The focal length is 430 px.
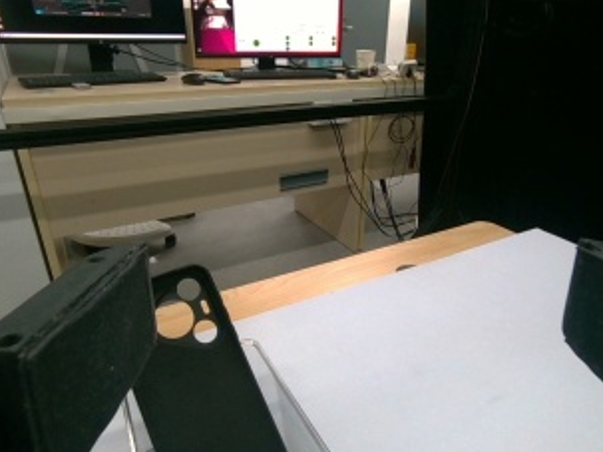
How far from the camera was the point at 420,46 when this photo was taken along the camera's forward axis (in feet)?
6.743

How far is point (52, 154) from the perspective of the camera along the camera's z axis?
4.155 ft

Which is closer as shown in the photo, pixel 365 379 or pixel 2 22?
pixel 365 379

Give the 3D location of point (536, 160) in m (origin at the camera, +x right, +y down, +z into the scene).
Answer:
(0.799, -0.223, 1.443)

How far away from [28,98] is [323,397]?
1.219m

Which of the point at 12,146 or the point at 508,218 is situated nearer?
the point at 12,146

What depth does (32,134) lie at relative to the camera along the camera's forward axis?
36.70 inches

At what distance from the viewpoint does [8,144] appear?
91.8 centimetres

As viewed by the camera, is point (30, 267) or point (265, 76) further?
point (265, 76)

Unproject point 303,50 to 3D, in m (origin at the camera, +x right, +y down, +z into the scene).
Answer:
(0.010, -0.736, 1.821)

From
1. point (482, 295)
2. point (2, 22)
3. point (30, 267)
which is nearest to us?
point (482, 295)

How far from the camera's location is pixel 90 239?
1.865m

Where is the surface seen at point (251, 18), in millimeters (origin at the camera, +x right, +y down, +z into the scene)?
(-196, -820, 1722)

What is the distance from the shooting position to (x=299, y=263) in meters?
1.873

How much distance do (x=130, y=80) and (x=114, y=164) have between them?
1.089 feet

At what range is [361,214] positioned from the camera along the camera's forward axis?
75.38 inches

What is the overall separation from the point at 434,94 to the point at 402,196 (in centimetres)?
78.2

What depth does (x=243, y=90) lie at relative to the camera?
142.0 centimetres

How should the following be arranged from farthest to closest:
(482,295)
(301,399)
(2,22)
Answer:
(2,22), (482,295), (301,399)

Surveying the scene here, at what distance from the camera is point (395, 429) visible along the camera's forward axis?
344 millimetres

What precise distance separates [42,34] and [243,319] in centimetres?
148.2

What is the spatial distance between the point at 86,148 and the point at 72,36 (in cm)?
49.4

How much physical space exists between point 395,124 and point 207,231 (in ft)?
3.373
